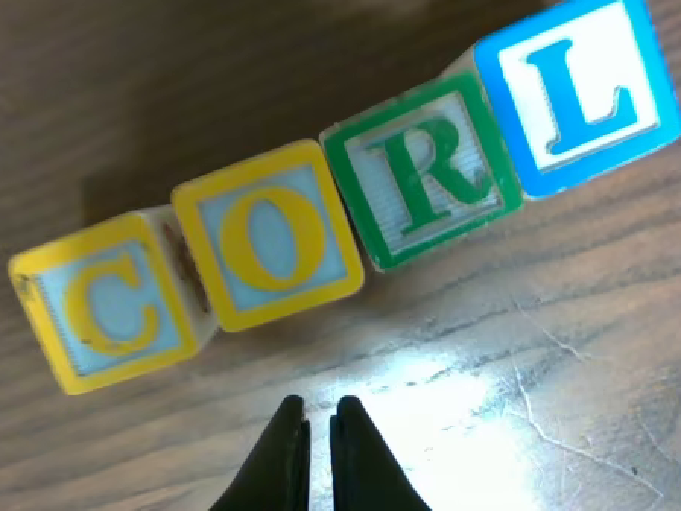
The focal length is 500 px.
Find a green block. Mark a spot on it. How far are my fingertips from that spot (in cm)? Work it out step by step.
Where the fingertips would meet: at (310, 425), depth: about 9.5 cm
Green block: at (421, 166), depth: about 8.9 cm
Forward = object depth - fingertip depth = 8.9 - 9.5 = -0.6 cm
Right of the fingertips: about 2.0 cm
Down from the fingertips: about -4.9 cm
Straight-line distance = sqrt(forward^2 + right^2 + down^2) = sqrt((-0.6)^2 + 2.0^2 + (-4.9)^2) = 5.3 cm
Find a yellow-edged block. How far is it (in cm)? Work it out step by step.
Position in the image: (259, 210)
Edges: (242, 163), (297, 313)
Size in the image = sqrt((297 - 242)^2 + (313 - 163)^2) = 160 px
True size: about 3.0 cm
Depth = focal length * true size / size in the image = 500 * 3.0 / 160 = 9.4 cm
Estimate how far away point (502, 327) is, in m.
0.124
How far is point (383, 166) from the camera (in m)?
0.089
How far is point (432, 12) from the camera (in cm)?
11.3
